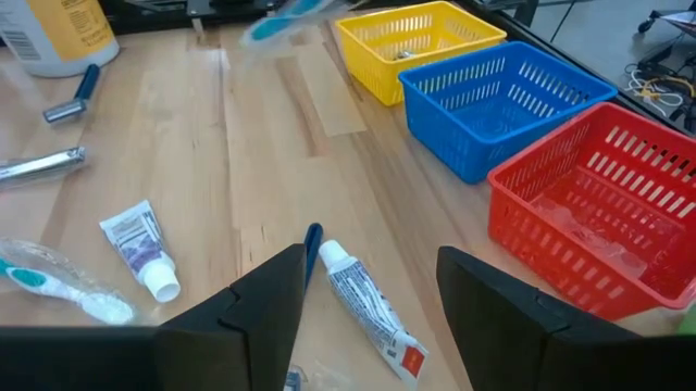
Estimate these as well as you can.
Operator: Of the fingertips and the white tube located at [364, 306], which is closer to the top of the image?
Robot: The fingertips.
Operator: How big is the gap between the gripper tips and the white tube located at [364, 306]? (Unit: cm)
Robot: ~9.9 centimeters.
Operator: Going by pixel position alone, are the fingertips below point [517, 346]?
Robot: No.
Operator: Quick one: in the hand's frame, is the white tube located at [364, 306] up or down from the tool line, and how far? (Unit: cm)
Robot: 7.1 centimeters down.
